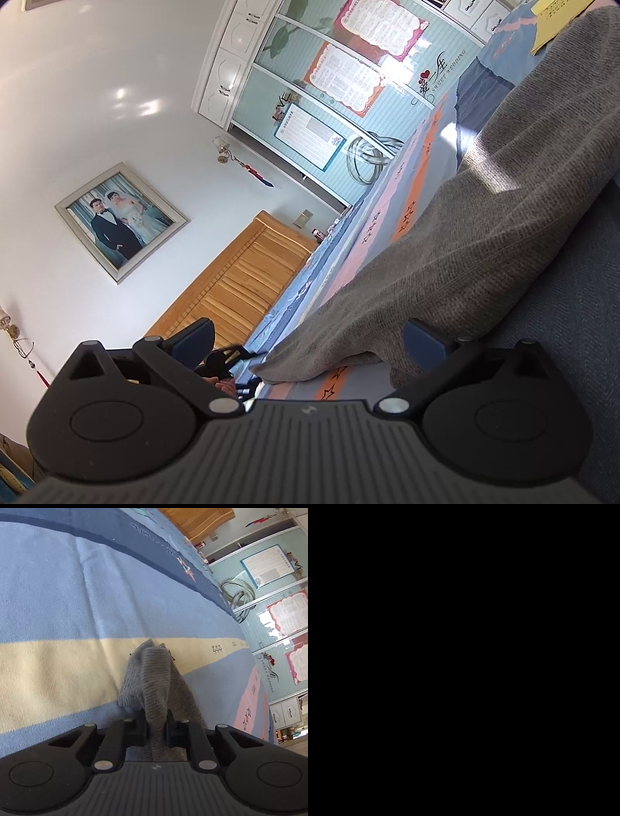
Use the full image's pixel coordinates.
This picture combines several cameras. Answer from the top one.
Operator: Which is more close to camera, the framed photograph at (x=120, y=220) or the wardrobe at (x=310, y=96)?
Robot: the framed photograph
Operator: What's the depth to the wooden headboard at (x=240, y=279)?
Robot: 1.90 m
Operator: how far behind the surface at (x=406, y=151), depth-wise, is the surface at (x=113, y=258)?
Robot: 0.51 m
Operator: Calculate the distance from the surface at (x=261, y=229) to the wooden headboard at (x=240, y=279).
Robot: 0.49 m
Operator: Please identify which of the surface at (x=261, y=229) and the surface at (x=274, y=117) is nearest the camera.
Robot: the surface at (x=261, y=229)
Operator: Please estimate how far the surface at (x=406, y=151) lies from the surface at (x=184, y=87).
Robot: 2.60 m
